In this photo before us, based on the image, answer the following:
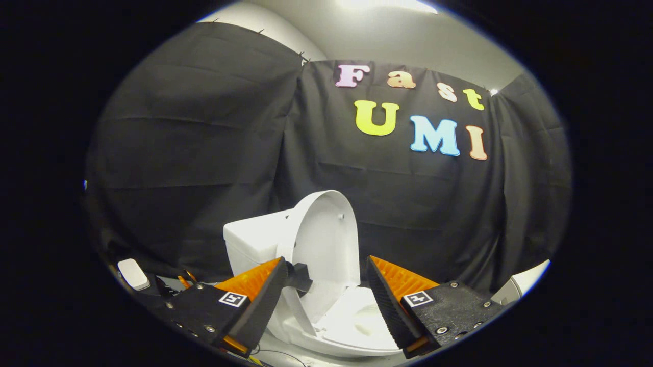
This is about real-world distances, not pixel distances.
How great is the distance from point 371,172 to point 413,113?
68.7cm

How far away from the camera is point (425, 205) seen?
1.015m

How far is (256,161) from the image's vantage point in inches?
40.41

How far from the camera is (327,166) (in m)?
1.195

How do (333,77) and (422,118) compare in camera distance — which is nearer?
(422,118)

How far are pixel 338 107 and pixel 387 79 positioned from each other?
642 mm

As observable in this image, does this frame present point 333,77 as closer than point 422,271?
No

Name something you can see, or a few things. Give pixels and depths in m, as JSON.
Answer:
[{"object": "toilet lid", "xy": [326, 240], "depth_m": 0.427}, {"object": "tank", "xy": [254, 241], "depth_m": 0.232}]

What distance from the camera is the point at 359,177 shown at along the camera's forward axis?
114.0 centimetres

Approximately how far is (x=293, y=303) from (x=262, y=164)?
41.06 inches

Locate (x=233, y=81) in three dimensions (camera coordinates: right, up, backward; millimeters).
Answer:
(-659, 841, -739)

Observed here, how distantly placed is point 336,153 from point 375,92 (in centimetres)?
76.6

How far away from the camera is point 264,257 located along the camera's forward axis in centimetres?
22.2

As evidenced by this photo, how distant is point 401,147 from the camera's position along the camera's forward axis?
42.92 inches

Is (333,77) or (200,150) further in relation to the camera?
(333,77)

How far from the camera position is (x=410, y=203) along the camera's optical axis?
1.042 m

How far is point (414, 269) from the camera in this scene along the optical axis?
993mm

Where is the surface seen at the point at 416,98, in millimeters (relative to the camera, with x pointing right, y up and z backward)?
(735, 912, -1090)
